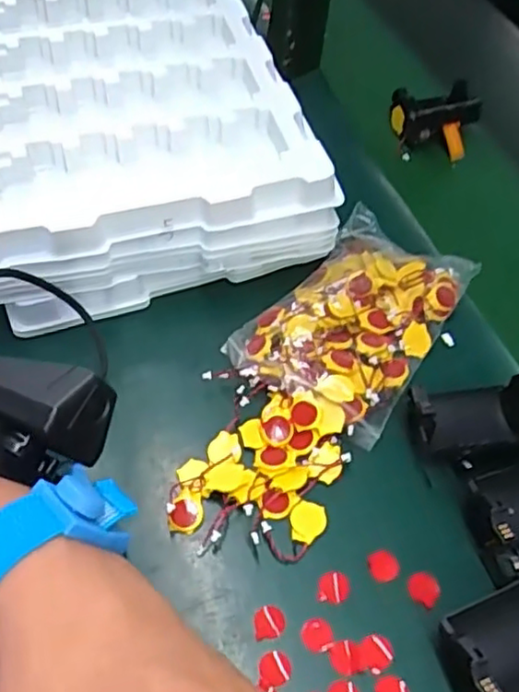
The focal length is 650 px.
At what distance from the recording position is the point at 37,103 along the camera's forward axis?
1.601 ft

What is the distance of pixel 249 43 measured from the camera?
530 millimetres

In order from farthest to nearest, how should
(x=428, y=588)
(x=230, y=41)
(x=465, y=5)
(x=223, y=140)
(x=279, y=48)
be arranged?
(x=465, y=5)
(x=279, y=48)
(x=230, y=41)
(x=223, y=140)
(x=428, y=588)

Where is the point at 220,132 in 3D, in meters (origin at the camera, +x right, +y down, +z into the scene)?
(-0.028, -0.154, 0.467)

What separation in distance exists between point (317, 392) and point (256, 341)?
57 mm

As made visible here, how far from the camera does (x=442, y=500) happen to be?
378mm

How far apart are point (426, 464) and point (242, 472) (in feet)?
0.36

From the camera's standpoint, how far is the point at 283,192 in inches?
16.41

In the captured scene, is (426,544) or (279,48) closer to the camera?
(426,544)

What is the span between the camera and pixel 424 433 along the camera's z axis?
1.220 ft

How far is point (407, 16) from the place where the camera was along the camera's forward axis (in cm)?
107.1

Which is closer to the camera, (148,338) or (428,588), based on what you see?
(428,588)

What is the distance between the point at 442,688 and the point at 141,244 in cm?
30.3

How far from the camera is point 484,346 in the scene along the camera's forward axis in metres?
0.44

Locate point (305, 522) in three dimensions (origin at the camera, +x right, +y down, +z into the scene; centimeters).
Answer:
(2.6, 9.9, 36.3)

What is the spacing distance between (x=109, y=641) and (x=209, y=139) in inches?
14.98

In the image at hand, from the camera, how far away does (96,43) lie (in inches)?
20.86

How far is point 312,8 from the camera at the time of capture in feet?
1.85

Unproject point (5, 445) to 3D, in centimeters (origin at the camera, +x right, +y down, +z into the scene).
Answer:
(-8.7, 3.4, 21.7)

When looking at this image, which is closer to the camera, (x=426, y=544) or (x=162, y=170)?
(x=426, y=544)

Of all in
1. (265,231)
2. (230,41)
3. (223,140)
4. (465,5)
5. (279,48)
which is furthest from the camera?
(465,5)

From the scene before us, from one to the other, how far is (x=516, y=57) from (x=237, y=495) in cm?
107.2

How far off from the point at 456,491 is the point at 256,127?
0.28 m
